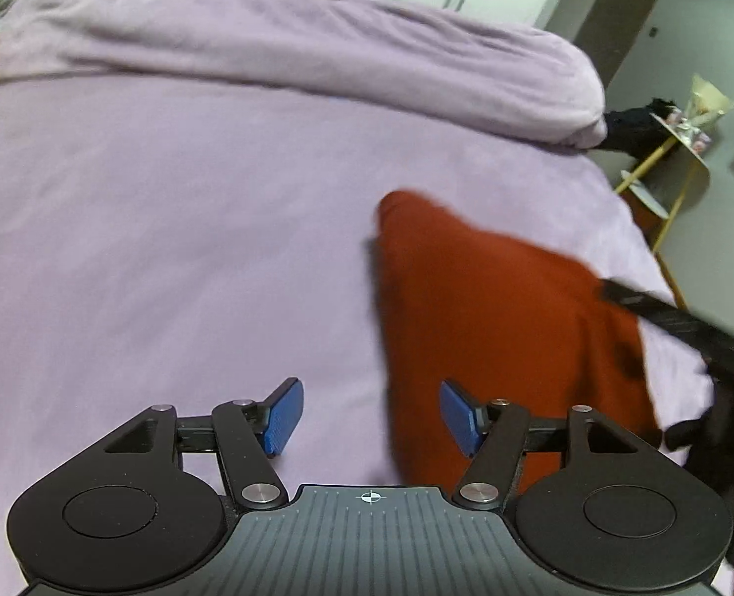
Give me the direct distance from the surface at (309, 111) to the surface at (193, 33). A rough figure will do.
Best guess: 263 mm.
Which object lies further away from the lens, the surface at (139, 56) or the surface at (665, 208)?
The surface at (665, 208) is further away.
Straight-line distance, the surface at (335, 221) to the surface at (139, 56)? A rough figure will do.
Around 482 mm, point to point.
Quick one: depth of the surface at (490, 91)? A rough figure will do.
That's 544 mm.
